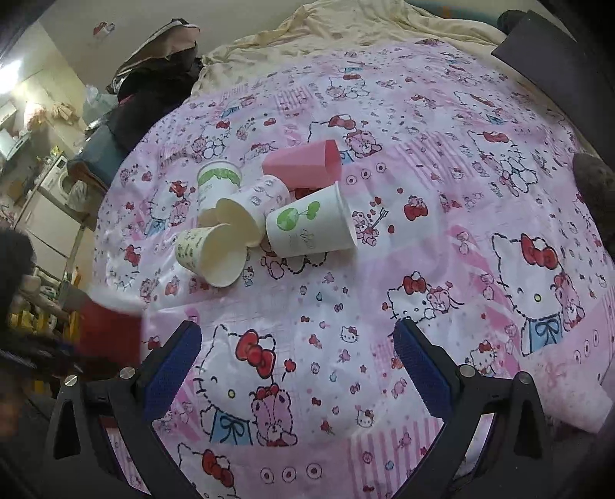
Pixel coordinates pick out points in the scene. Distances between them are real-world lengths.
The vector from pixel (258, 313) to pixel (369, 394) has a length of fourteen centimetres.
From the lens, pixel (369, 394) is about seventeen centimetres away.
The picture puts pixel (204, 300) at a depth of twenty-eight centimetres.
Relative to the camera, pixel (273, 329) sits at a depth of twenty-three centimetres.
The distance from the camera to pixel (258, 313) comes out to twenty-five centimetres.
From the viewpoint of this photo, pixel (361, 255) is twenty-five centimetres away.
